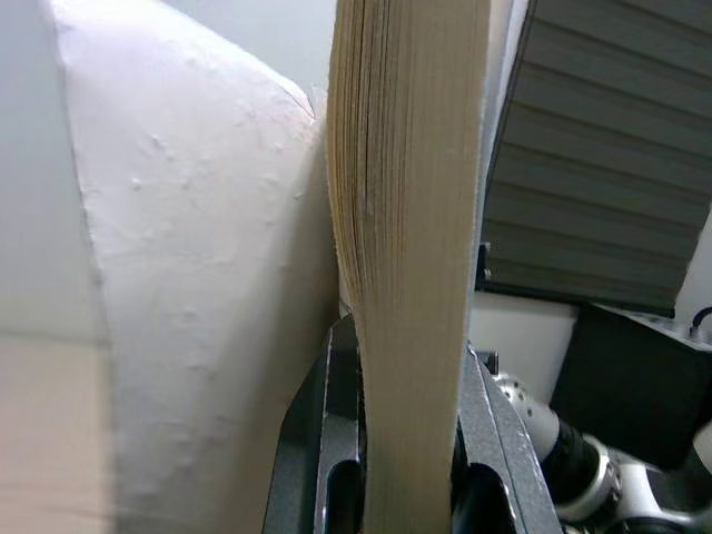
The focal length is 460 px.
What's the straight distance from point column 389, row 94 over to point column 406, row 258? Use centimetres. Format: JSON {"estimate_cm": 2.2}
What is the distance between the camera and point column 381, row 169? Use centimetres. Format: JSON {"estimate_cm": 6.1}
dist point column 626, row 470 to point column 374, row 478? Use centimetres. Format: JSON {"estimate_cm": 38.7}
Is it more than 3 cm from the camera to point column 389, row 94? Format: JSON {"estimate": true}
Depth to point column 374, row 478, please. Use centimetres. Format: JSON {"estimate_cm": 6.5}
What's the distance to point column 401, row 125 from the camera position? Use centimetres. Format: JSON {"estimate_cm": 6.0}
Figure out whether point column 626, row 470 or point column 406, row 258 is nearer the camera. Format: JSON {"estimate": "point column 406, row 258"}
